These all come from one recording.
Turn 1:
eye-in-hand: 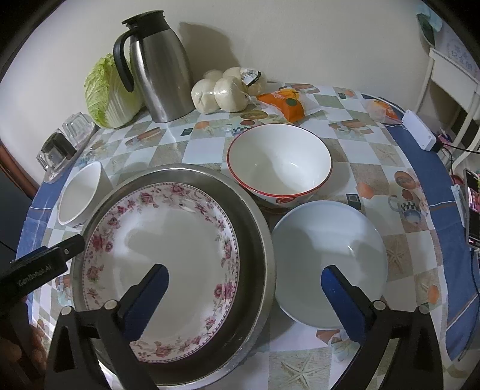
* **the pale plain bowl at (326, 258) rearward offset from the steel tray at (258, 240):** 2.7 cm
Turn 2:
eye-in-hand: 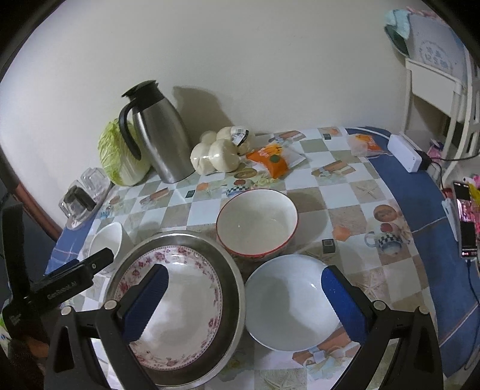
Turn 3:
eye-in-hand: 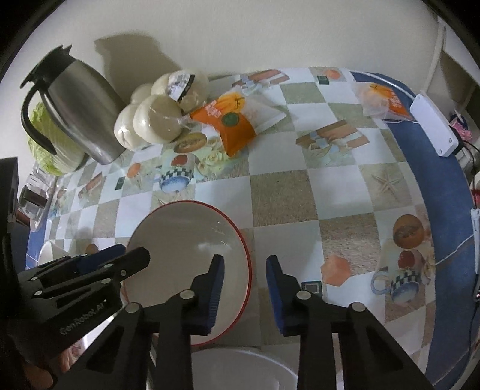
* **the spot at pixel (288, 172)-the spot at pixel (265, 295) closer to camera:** the spot at pixel (265, 295)
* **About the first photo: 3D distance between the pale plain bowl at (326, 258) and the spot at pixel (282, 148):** 15.0 cm
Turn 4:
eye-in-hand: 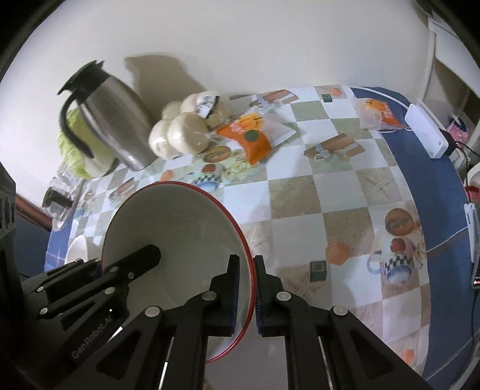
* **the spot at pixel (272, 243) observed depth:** 22.3 cm
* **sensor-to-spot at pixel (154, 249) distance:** 13.8 cm
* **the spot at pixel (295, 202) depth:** 23.7 cm
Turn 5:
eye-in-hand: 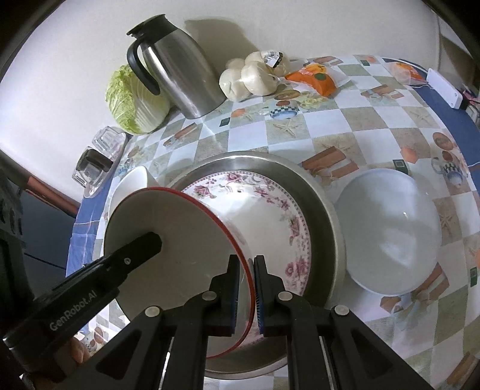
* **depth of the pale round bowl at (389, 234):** 14.7 cm
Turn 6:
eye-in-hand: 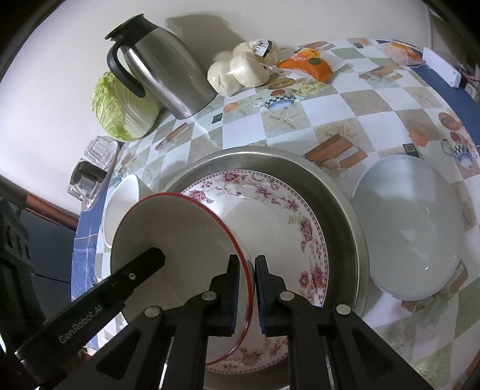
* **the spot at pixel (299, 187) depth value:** 13.6 cm
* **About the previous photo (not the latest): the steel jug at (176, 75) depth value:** 28.4 cm
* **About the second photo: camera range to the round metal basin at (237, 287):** 19.3 cm
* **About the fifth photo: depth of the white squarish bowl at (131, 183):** 29.3 cm
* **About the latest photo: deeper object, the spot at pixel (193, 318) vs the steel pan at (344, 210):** the steel pan at (344, 210)
